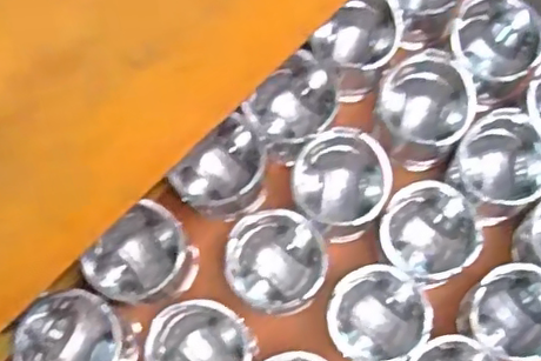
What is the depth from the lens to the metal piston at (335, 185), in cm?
66.3
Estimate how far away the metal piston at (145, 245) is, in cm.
64.4
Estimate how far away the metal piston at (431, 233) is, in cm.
66.5
